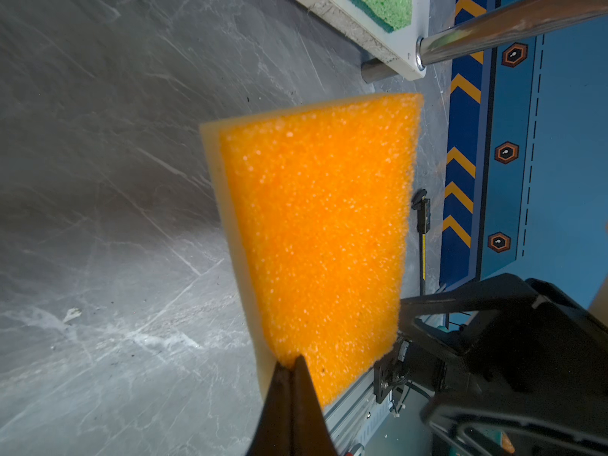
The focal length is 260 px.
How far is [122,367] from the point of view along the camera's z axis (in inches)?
5.91

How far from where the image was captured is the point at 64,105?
119 millimetres

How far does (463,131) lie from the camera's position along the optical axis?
660 mm

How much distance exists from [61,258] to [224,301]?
104 millimetres

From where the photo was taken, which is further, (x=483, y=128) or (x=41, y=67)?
(x=483, y=128)

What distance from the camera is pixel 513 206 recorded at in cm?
62.0

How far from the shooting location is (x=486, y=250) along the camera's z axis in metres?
0.664

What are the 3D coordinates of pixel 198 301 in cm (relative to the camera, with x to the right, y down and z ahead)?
(-7.7, 5.0, 18.3)

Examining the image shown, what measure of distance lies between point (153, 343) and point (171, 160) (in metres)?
0.112

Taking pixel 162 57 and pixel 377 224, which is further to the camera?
pixel 162 57

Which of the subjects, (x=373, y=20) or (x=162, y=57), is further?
(x=373, y=20)

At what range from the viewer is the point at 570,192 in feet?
1.831

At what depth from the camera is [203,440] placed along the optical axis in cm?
19.8

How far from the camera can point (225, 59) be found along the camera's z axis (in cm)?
18.0

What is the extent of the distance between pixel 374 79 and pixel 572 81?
0.508m

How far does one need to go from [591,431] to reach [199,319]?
0.652 ft

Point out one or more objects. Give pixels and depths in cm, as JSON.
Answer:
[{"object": "orange sponge", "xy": [322, 237], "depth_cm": 8.3}]

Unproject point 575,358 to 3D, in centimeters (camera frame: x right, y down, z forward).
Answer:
(12.9, 5.8, 13.0)
